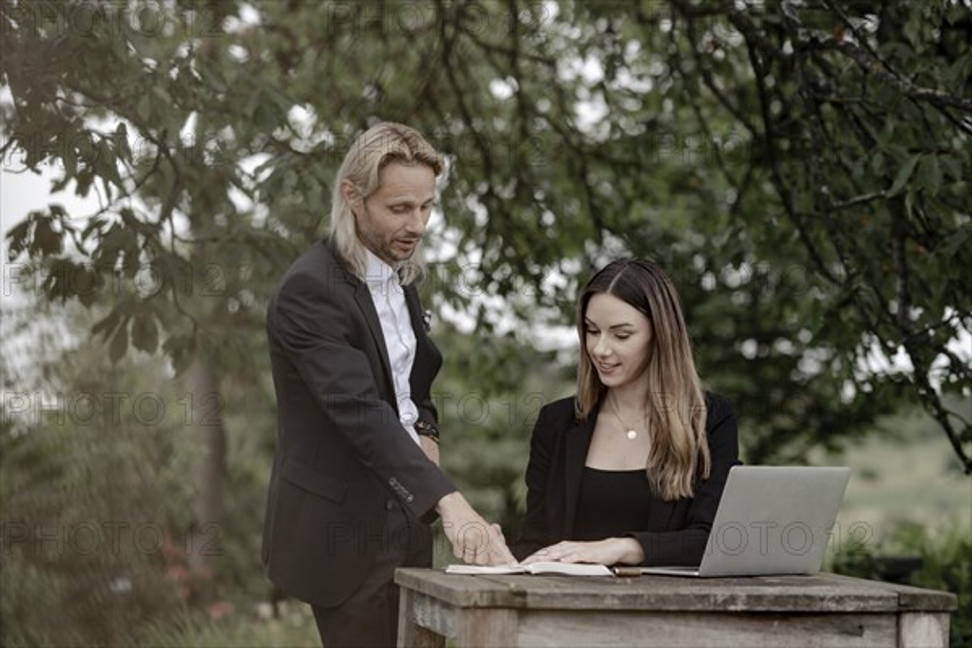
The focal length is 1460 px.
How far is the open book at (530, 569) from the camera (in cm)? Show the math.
Edges: (446, 567), (611, 569)
True size ≈ 34.2 cm
Size in pixels = √((611 − 446)² + (569 − 567)²) = 165 px
Distance from the camera = focal length × true size ÷ size in pixels = 1460 × 34.2 ÷ 165 = 302.6 cm
